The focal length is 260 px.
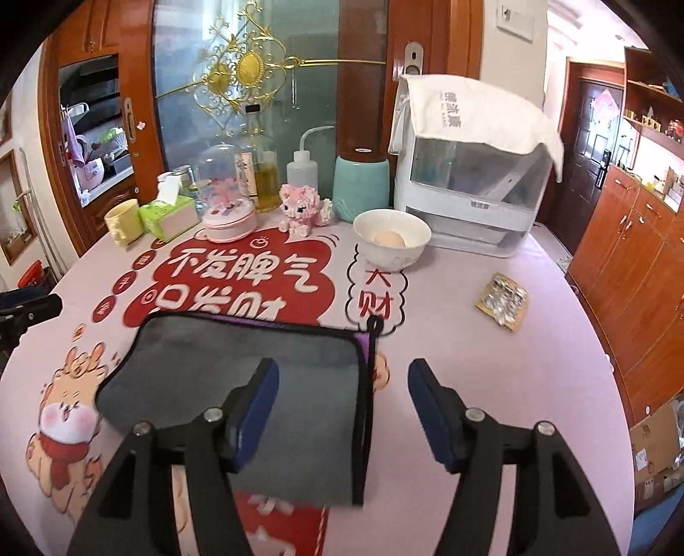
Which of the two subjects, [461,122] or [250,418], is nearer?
[250,418]

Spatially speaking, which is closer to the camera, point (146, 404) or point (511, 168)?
point (146, 404)

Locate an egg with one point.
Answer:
[390,239]

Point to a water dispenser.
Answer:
(470, 179)

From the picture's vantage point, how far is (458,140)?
0.28 metres

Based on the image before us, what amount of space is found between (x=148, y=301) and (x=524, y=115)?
0.65 metres

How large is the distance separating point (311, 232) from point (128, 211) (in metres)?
0.43

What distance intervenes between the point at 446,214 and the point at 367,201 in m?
0.15

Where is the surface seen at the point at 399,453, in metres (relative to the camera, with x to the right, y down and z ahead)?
(0.051, 0.146, 0.202)

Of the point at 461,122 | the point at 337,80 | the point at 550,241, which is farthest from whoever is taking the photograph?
the point at 550,241

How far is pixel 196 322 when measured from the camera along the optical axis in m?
0.29

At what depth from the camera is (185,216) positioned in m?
0.46

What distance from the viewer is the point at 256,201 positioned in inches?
19.79

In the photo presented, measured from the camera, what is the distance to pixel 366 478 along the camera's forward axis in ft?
0.61

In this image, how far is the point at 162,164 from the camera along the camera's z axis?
0.55m

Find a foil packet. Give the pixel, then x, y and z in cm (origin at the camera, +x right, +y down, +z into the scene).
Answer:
(502, 306), at (23.4, 1.8, 33.4)

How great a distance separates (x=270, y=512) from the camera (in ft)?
0.51

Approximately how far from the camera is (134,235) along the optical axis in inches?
17.77

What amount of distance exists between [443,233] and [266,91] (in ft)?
1.61

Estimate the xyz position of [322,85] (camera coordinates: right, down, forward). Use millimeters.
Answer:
(-43, -445, 428)
